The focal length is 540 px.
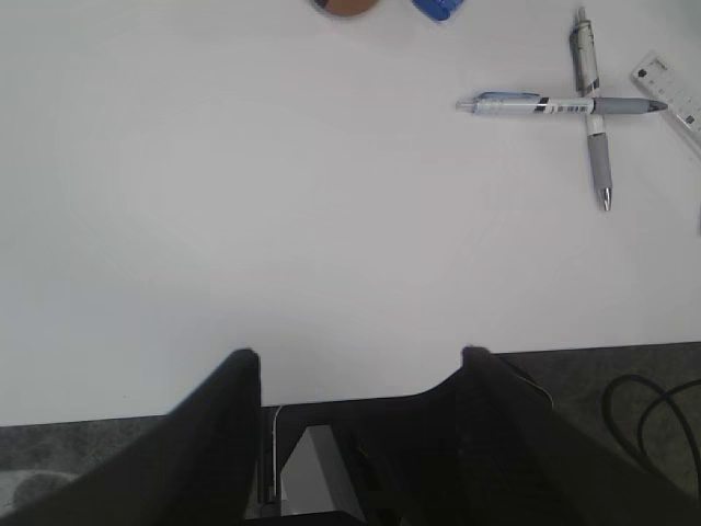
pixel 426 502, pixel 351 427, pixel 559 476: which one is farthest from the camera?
pixel 351 427

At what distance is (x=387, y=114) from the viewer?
36.6cm

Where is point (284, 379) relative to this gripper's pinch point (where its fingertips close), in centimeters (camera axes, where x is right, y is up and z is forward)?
(-4.5, -5.3, 22.2)

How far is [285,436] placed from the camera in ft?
3.29

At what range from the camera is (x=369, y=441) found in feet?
2.83

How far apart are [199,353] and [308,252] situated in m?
0.09

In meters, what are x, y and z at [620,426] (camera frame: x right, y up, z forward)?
(0.647, -0.437, 1.309)

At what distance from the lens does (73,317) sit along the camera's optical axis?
1.051ft

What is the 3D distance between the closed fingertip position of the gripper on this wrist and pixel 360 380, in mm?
239

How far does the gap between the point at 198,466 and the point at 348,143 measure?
300 mm

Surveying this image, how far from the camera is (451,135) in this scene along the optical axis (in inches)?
14.77

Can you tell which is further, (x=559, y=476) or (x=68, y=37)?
(x=68, y=37)

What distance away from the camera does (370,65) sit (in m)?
0.37

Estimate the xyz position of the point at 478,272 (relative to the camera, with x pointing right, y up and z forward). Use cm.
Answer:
(8.8, -1.9, 37.3)

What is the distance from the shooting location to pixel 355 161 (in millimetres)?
360

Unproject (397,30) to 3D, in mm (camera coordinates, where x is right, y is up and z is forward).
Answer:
(31, 148, 372)

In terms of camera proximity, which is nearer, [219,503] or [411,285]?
[219,503]

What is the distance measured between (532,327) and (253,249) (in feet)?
0.66

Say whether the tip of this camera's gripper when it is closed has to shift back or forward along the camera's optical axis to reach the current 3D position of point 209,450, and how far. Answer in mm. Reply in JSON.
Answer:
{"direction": "back", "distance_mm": 38}

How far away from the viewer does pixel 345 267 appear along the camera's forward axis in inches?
13.94

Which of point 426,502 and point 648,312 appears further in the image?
point 426,502

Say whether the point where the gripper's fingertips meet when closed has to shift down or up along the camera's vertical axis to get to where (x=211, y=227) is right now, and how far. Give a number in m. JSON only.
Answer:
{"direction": "up", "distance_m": 0.043}

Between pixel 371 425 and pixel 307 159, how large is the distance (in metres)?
0.65

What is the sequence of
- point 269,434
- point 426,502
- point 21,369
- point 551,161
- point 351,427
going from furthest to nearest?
point 269,434, point 351,427, point 426,502, point 551,161, point 21,369

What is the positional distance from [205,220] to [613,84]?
1.025ft

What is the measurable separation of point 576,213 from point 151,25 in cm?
31.3

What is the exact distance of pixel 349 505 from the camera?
0.74 metres
